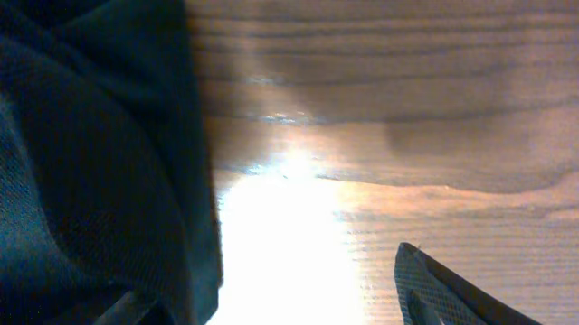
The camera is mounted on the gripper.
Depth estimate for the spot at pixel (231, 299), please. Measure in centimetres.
Its depth is about 15.5 centimetres.
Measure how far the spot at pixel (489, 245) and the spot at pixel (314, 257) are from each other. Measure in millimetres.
About 87 millimetres.
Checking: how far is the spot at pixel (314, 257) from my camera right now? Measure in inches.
5.8 inches from the camera.
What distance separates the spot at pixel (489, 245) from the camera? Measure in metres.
The spot at pixel (489, 245) sits about 0.143 metres away.
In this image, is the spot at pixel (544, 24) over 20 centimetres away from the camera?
no
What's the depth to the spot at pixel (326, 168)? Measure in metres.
0.134 metres from the camera.
